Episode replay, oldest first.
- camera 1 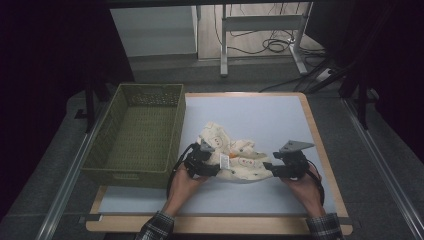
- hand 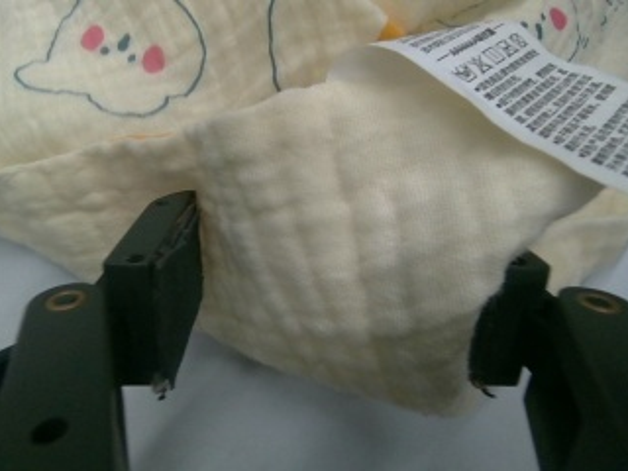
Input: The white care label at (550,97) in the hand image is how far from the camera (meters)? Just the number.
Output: 0.083
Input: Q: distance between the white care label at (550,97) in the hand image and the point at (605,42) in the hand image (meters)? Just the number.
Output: 0.133
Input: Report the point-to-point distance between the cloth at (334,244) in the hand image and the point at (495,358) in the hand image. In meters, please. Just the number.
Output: 0.037
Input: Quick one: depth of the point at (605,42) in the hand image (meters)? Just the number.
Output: 0.181
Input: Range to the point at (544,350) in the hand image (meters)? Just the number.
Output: 0.077
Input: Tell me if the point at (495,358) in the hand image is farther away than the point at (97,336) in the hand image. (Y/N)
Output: Y.
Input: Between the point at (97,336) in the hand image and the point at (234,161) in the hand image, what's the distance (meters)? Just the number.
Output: 0.043
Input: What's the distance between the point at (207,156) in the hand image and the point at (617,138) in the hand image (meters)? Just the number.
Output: 0.076
